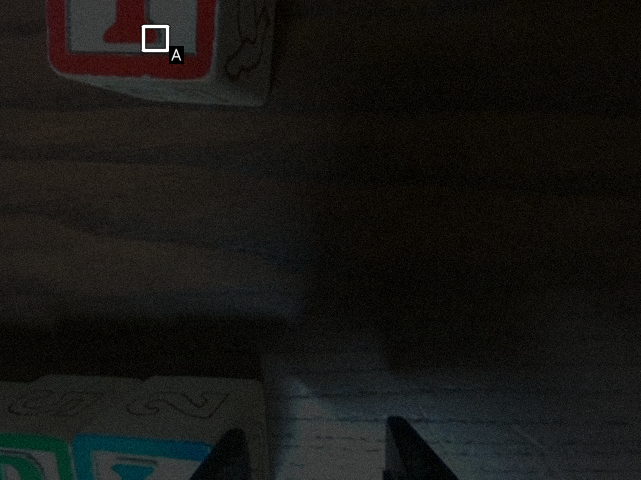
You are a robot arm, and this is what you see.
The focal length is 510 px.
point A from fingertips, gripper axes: Left 2 cm, up 7 cm, forward 2 cm
